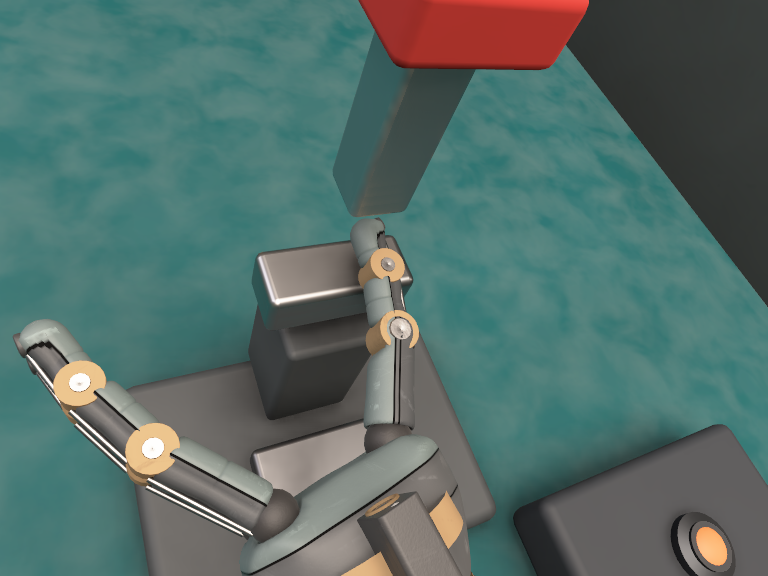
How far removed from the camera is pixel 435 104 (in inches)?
6.33

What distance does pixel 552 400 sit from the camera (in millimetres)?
416

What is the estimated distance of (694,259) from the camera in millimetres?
561

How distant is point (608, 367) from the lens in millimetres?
450

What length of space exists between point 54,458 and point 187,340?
98 millimetres

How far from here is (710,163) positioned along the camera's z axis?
5.388 ft

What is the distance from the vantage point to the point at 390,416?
198 millimetres

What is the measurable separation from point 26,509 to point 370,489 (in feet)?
0.717

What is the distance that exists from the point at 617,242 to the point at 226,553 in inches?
17.49

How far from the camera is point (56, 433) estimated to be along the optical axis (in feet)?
1.002

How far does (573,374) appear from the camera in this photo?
1.428 feet

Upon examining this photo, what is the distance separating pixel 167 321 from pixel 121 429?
0.696 feet

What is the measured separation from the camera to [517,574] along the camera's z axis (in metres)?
0.338

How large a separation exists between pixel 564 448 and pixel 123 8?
546 mm

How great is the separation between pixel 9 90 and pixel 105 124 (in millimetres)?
74

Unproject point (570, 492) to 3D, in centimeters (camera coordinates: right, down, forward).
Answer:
(11.3, 12.4, 33.1)

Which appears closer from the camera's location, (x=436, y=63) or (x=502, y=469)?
(x=436, y=63)

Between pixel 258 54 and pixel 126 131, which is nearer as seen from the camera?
pixel 126 131

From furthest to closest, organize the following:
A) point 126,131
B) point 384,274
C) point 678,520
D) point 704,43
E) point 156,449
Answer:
point 704,43, point 126,131, point 678,520, point 384,274, point 156,449

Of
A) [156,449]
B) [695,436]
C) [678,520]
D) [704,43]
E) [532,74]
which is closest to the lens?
[156,449]

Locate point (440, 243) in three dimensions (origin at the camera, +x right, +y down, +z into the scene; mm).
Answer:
(49, -38, 469)

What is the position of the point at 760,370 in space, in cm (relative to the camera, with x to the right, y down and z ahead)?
(34.6, 7.6, 50.1)

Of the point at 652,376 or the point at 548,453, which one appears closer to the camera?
the point at 548,453
